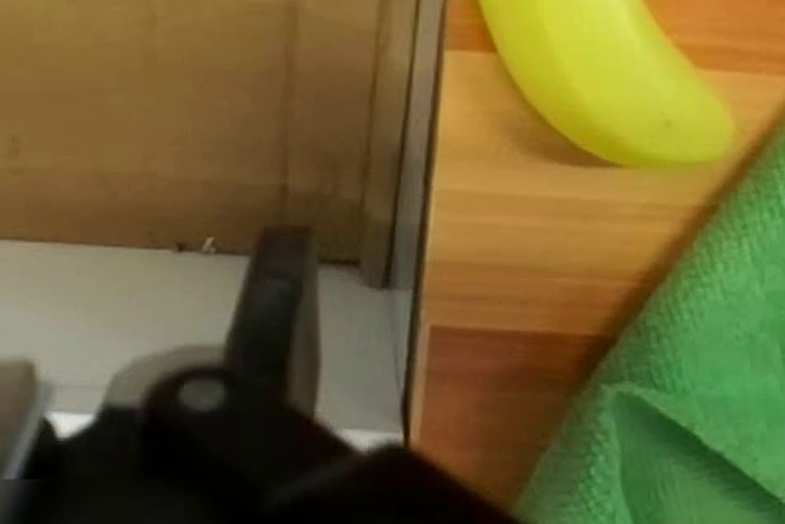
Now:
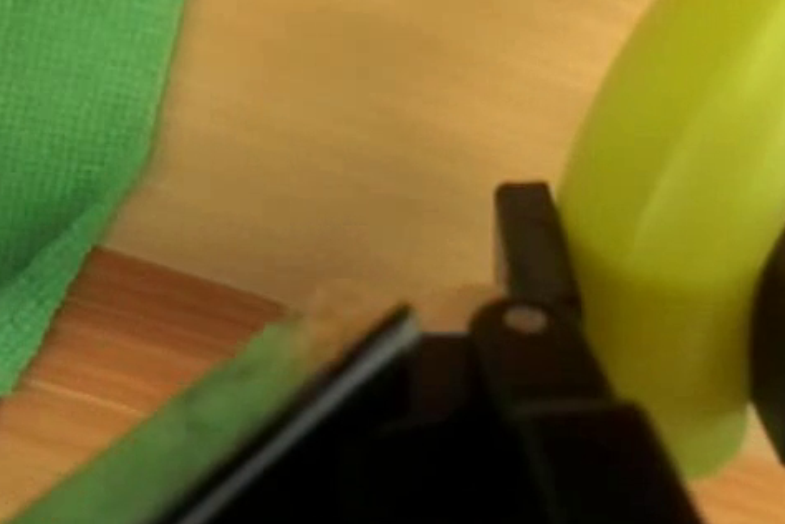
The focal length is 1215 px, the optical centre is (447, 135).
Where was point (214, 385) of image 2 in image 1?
on the gripper
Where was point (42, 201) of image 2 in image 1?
out of view
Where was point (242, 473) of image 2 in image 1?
on the gripper
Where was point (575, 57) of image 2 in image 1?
out of view
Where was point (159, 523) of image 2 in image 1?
on the gripper
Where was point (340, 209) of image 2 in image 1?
out of view
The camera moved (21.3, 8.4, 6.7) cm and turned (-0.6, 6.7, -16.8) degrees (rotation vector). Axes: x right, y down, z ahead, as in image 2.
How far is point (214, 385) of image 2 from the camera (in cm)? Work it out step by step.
Match in image 1: it moves with the camera, so can't triangulate
Depth by eye ≈ 11.4 cm
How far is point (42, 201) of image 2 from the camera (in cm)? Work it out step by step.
Match in image 1: out of view, so can't triangulate
Depth by eye ≈ 22.6 cm
